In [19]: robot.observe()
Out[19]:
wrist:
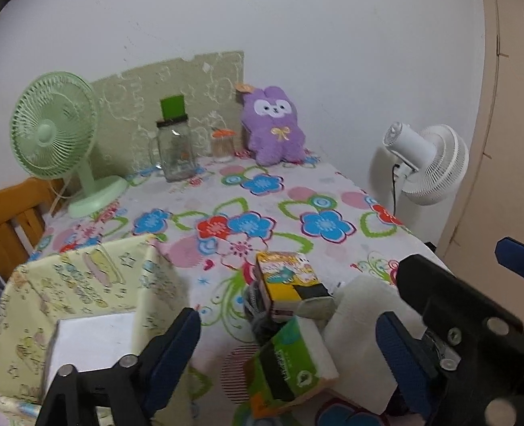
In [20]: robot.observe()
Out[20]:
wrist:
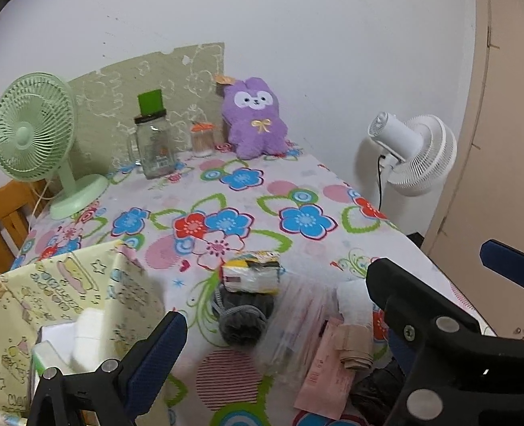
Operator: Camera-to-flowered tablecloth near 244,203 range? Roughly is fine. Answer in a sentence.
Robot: In this image, the depth of the flowered tablecloth near 244,203 is roughly 39 cm.
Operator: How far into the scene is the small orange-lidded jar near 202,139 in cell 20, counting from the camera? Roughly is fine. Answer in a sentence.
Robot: The small orange-lidded jar near 202,139 in cell 20 lies at roughly 55 cm from the camera.
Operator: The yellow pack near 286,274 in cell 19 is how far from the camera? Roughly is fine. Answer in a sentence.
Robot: In camera coordinates, the yellow pack near 286,274 in cell 19 has a depth of 20 cm.
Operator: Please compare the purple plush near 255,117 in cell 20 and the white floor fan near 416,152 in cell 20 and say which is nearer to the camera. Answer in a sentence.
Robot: Of the purple plush near 255,117 in cell 20 and the white floor fan near 416,152 in cell 20, the camera is closer to the purple plush.
